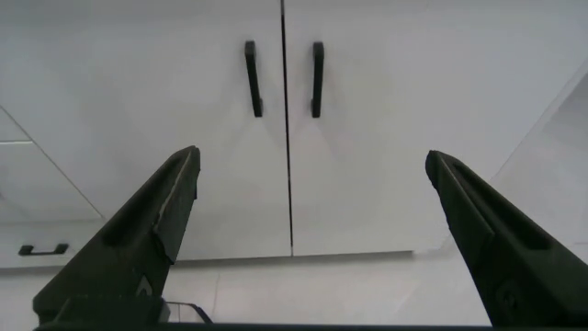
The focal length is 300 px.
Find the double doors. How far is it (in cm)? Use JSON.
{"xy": [386, 165], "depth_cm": 48.9}
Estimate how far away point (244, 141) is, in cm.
44.9
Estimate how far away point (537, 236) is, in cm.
8.0
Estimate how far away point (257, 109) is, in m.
0.386
